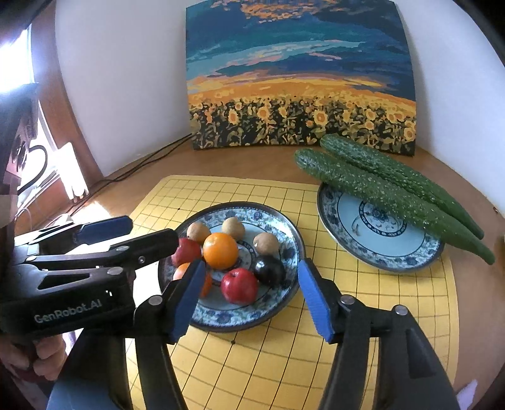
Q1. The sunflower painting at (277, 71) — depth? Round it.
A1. Somewhere near 0.30 m.

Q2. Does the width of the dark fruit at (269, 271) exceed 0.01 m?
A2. yes

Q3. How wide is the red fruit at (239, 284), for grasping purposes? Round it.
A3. I'd put it at 0.03 m.

